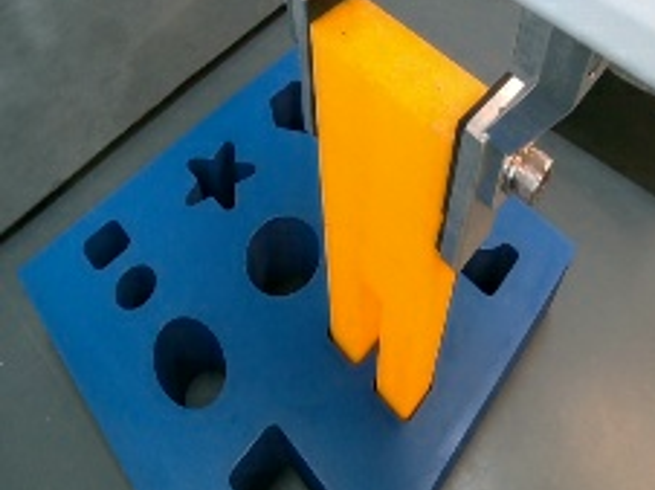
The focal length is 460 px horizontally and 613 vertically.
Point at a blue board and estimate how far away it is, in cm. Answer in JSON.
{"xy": [204, 271], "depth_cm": 25.5}
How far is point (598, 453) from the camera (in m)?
0.256
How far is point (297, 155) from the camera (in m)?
0.295
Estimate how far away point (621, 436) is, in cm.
26.0
